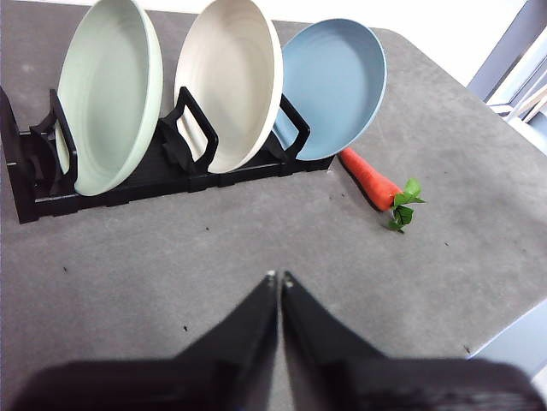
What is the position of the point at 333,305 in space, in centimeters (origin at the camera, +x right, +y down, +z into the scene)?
(6.0, 11.0, 42.9)

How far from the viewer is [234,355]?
0.261 feet

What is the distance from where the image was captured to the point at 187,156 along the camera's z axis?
478 millimetres

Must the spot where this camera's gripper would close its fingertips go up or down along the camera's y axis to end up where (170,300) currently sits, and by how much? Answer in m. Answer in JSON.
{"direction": "down", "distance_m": 0.064}

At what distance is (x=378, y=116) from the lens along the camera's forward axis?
765 mm

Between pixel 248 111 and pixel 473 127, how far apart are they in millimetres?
639

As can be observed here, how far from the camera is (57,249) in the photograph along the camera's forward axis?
37.3 cm

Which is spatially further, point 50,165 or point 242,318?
point 50,165

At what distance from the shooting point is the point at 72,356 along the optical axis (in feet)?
1.04

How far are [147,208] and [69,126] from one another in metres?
0.12

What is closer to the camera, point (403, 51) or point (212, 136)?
point (212, 136)

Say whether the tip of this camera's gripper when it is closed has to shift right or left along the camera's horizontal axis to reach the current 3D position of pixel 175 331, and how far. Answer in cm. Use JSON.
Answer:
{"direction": "left", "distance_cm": 9.5}

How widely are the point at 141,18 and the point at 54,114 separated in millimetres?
154

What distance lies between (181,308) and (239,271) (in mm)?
75

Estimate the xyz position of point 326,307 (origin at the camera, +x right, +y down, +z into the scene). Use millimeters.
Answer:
(51, 111, 424)

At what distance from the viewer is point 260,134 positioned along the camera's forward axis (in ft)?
1.31

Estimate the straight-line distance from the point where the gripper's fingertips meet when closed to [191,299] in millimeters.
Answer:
272

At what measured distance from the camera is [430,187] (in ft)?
2.15

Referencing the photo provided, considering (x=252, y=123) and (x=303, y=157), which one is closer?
(x=252, y=123)

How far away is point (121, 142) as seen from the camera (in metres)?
0.40

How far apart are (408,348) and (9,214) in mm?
434

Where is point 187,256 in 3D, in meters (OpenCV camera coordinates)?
(-0.098, 0.054, 0.413)

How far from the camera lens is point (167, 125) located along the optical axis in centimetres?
50.3

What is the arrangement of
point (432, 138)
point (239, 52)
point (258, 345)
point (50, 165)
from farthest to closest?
point (432, 138)
point (239, 52)
point (50, 165)
point (258, 345)

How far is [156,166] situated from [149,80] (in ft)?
0.55

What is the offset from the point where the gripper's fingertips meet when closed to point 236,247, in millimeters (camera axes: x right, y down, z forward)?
(-49, 20, 307)

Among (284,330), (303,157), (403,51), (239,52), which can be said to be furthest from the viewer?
(403,51)
